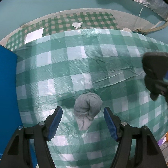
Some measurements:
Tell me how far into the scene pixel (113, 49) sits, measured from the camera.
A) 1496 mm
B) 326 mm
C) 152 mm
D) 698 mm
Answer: C
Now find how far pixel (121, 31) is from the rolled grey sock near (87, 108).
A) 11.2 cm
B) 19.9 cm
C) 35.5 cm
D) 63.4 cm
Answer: B
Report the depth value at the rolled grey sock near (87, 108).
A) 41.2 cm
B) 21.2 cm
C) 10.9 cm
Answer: C
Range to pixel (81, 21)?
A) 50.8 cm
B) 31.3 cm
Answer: A
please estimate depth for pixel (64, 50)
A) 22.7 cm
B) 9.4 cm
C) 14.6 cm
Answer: C
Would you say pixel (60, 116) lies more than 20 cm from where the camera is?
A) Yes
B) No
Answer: B
